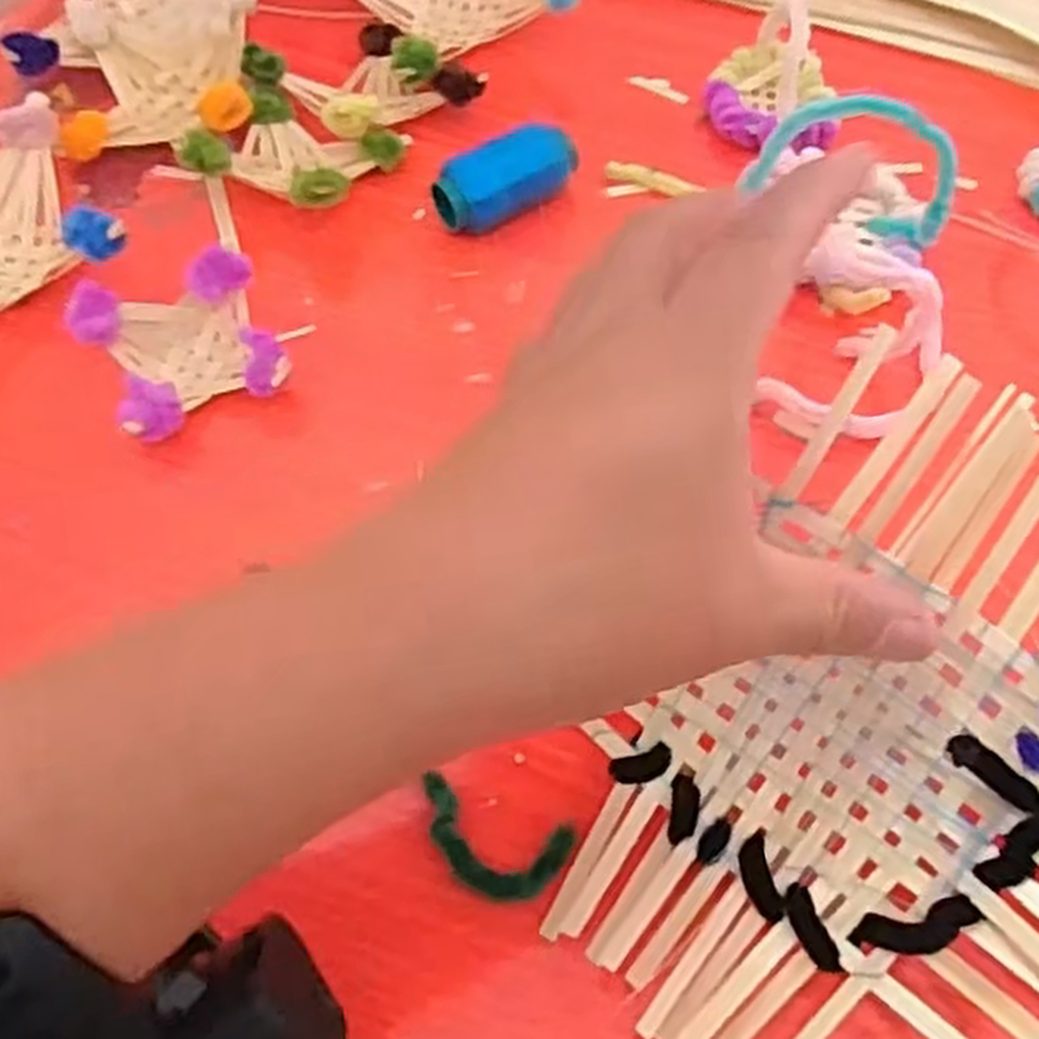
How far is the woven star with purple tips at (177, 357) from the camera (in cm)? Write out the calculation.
Endpoints: (74, 337), (250, 262)
Real size ≈ 6.1 cm
Apparent size = sqrt((250 - 74)^2 + (337 - 262)^2) = 191 px
Focal length ≈ 1070 px
Distance from the camera = focal length * real size / apparent size = 1070 * 6.1 / 191 = 34.2 cm
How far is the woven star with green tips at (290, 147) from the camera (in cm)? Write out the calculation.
Endpoints: (187, 134), (400, 165)
Real size ≈ 7.9 cm
Apparent size = sqrt((400 - 187)^2 + (165 - 134)^2) = 215 px
Distance from the camera = focal length * real size / apparent size = 1070 * 7.9 / 215 = 39.3 cm
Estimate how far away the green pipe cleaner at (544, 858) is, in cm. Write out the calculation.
Endpoints: (422, 789), (576, 849)
Real size ≈ 4.3 cm
Apparent size = sqrt((576 - 422)^2 + (849 - 789)^2) = 165 px
Distance from the camera = focal length * real size / apparent size = 1070 * 4.3 / 165 = 27.9 cm
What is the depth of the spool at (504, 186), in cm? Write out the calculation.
Endpoints: (437, 214), (575, 146)
Real size ≈ 5.7 cm
Apparent size = sqrt((575 - 437)^2 + (214 - 146)^2) = 154 px
Distance from the camera = focal length * real size / apparent size = 1070 * 5.7 / 154 = 39.6 cm
